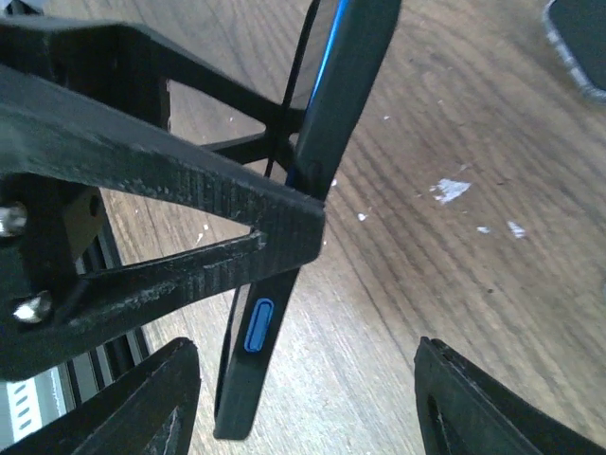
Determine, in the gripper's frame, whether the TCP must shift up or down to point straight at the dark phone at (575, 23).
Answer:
up
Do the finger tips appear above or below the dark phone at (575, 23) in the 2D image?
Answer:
below
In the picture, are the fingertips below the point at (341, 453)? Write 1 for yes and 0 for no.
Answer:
0
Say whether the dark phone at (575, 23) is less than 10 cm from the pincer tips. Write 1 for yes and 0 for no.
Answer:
0
